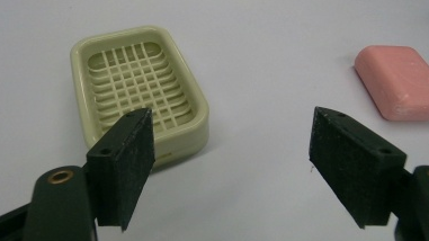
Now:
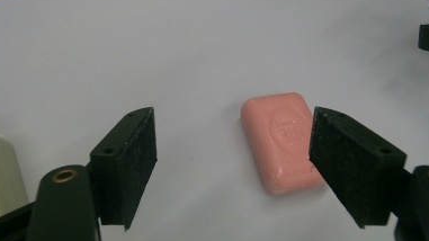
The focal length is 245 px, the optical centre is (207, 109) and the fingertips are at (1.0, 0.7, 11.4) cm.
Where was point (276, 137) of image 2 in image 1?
[399, 73]
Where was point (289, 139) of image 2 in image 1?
[411, 76]
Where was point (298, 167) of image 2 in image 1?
[423, 94]
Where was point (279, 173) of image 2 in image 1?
[405, 97]
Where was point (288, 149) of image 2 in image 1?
[412, 82]
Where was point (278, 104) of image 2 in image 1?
[395, 52]
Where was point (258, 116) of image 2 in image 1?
[379, 57]
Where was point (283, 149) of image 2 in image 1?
[407, 81]
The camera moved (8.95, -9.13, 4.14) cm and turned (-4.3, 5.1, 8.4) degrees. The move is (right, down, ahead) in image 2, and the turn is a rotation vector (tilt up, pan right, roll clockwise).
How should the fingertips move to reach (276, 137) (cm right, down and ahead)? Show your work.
In image 1: (399, 73)
Lens distortion: small
Corrected for the turn = (399, 73) rotated by (4.3, -5.1, -8.4) degrees = (361, 32)
Disparity in y = 32 - 137 = -105 px
Pixels from centre = 32 - 109 = -77 px
Depth = (focal length * move down - pixels from centre * move ahead) / disparity = (245 * (-9.13) - (-77) * 4.14) / (-105) = (-2236.85 - (-318.78)) / (-105) = -1918.07 / (-105) = 18.3 cm
Right of the camera = (x - centre x) * depth / focal length = (276 - 207) * 18.3 / 245 = 5.2 cm
Down from the camera = (y - centre y) * depth / focal length = (137 - 109) * 18.3 / 245 = 2.1 cm
From the fingertips = (right, down, depth) - fingertips = (5.2, 2.1, 18.3) - (1.0, 0.7, 11.4) = (4.2, 1.4, 6.9) cm
Between the fingers? no
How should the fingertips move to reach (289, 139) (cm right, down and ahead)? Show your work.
In image 1: (411, 76)
Lens distortion: small
Corrected for the turn = (411, 76) rotated by (4.3, -5.1, -8.4) degrees = (372, 33)
Disparity in y = 33 - 139 = -106 px
Pixels from centre = 33 - 109 = -76 px
Depth = (focal length * move down - pixels from centre * move ahead) / disparity = (245 * (-9.13) - (-76) * 4.14) / (-106) = (-2236.85 - (-314.64)) / (-106) = -1922.21 / (-106) = 18.1 cm
Right of the camera = (x - centre x) * depth / focal length = (289 - 207) * 18.1 / 245 = 6.1 cm
Down from the camera = (y - centre y) * depth / focal length = (139 - 109) * 18.1 / 245 = 2.2 cm
From the fingertips = (right, down, depth) - fingertips = (6.1, 2.2, 18.1) - (1.0, 0.7, 11.4) = (5.1, 1.5, 6.7) cm
Between the fingers? no
